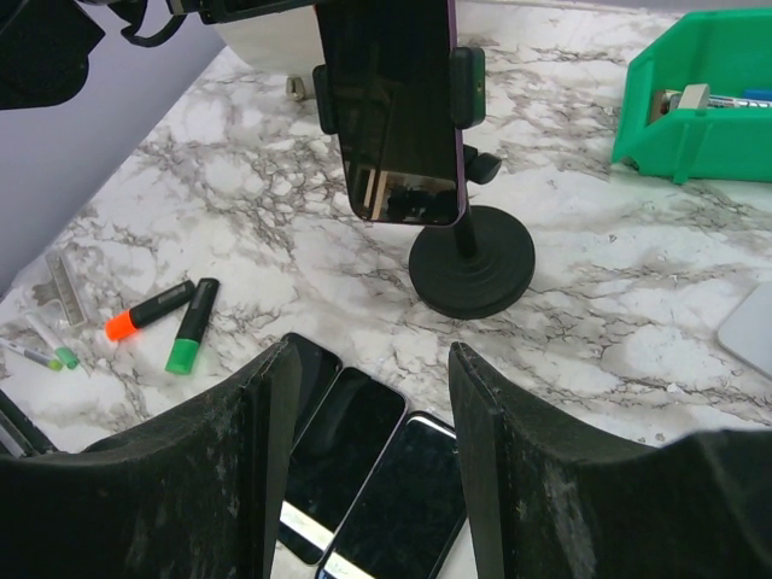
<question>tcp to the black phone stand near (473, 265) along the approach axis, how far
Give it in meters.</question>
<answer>~0.202 meters</answer>
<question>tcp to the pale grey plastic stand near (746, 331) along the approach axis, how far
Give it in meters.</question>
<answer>~0.112 meters</answer>
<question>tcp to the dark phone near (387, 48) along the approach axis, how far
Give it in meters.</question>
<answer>~0.155 meters</answer>
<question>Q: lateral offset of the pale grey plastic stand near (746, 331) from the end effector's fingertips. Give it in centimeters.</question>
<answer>26.1 centimeters to the right</answer>
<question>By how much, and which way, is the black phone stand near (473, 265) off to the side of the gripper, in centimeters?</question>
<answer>8.0 centimeters to the right</answer>
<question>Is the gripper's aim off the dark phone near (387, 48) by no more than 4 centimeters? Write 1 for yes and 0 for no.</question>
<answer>1</answer>
